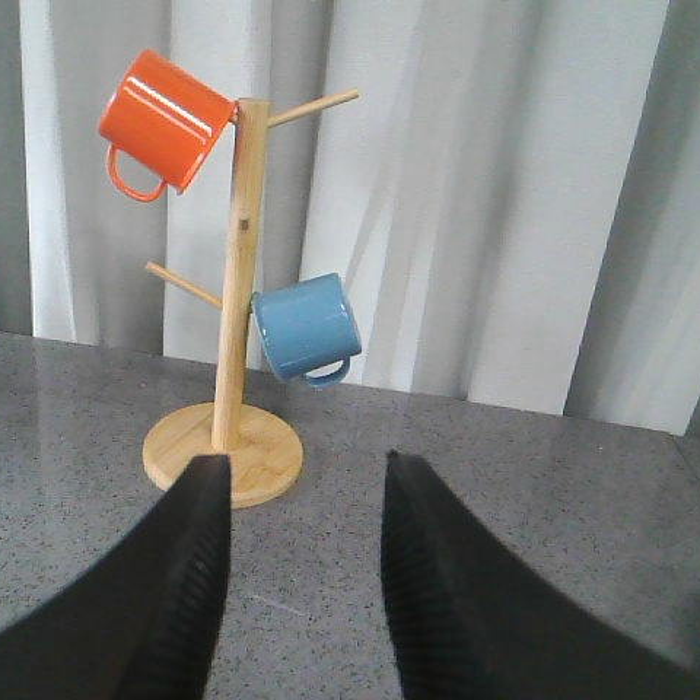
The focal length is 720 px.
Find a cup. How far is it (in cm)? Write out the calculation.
Pixel: (162, 117)
Opposite edges: (108, 103), (202, 162)
Size in pixels = √((202 − 108)² + (162 − 103)²) = 111 px
Physical size ≈ 6.9 cm
Depth = focal length × physical size / size in pixels = 720 × 6.9 / 111 = 44.8 cm
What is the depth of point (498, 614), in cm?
7.1
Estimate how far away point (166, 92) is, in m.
0.461
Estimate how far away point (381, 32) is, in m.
0.583
